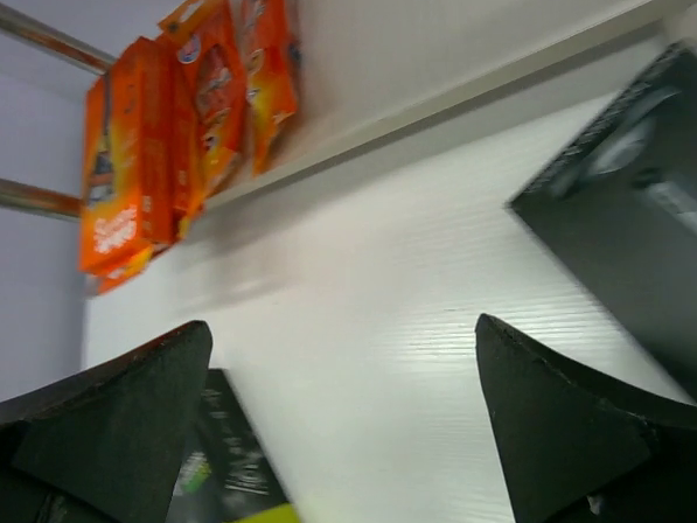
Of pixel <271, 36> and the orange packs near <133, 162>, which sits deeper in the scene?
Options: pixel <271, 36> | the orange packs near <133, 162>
the orange packs near <133, 162>
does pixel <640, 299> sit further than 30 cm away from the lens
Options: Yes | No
No
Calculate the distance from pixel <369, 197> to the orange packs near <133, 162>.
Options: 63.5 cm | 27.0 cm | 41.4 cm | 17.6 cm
17.6 cm
